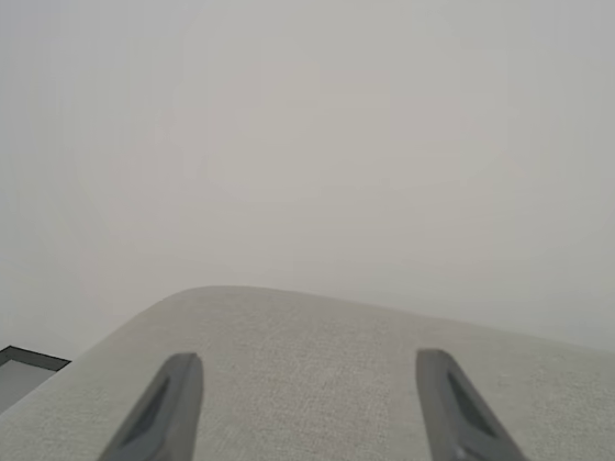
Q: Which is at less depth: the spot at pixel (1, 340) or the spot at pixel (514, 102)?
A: The spot at pixel (514, 102).
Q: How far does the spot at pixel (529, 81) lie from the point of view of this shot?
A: 562 mm.
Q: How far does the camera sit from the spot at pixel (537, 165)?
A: 590 mm.
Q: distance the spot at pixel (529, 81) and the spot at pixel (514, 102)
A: 25 mm.
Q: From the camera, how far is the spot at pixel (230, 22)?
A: 636 mm.
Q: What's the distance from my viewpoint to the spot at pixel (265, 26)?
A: 625 mm.
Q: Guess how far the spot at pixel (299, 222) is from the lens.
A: 700 mm.
